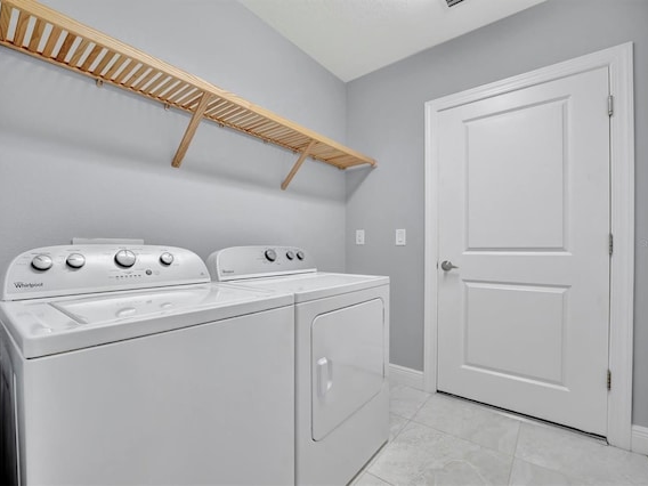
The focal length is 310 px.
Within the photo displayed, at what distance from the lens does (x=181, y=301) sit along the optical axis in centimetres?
89

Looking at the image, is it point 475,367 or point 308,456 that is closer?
point 308,456

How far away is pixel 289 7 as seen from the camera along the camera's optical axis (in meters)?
1.83

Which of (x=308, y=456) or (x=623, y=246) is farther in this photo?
(x=623, y=246)

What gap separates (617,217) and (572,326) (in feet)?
2.04

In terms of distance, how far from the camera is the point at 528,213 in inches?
74.4

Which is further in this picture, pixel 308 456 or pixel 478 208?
pixel 478 208

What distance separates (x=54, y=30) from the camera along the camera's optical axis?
98cm

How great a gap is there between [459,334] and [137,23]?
2.46 metres

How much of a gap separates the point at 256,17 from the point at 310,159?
91 cm

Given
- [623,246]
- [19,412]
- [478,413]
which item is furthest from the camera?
[478,413]

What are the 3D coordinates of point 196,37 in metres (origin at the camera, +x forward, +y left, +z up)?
(1.58, 0.65, 1.05)

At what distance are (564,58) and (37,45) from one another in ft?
8.13

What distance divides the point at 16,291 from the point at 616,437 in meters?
2.60

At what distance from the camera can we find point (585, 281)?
1.73 metres

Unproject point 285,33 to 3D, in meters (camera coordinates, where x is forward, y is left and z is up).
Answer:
(2.06, 0.26, 1.38)

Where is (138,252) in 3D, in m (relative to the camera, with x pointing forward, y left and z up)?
(1.15, 0.69, -0.04)

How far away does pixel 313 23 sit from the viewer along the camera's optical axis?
6.45ft

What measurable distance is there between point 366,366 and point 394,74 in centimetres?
213

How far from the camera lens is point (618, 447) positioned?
5.28 ft

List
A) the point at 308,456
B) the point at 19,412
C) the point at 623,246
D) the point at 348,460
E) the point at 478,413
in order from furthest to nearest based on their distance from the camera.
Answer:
the point at 478,413 > the point at 623,246 > the point at 348,460 > the point at 308,456 > the point at 19,412

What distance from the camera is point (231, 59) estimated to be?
176 centimetres

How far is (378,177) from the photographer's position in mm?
2501
